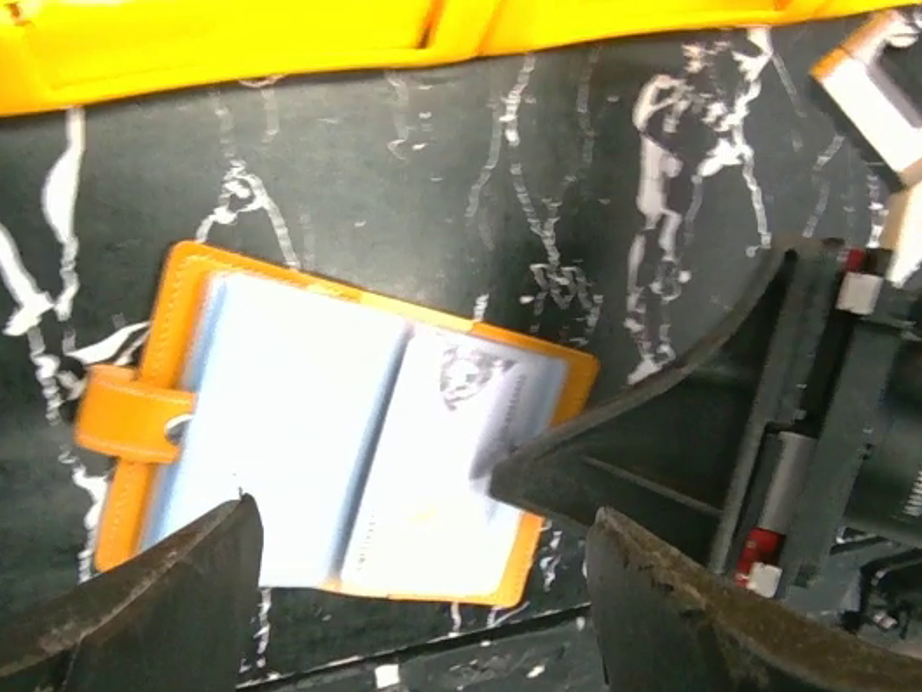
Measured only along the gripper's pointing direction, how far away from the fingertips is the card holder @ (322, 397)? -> 7.2 cm
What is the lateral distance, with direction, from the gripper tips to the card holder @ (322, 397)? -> left: 3.0 cm
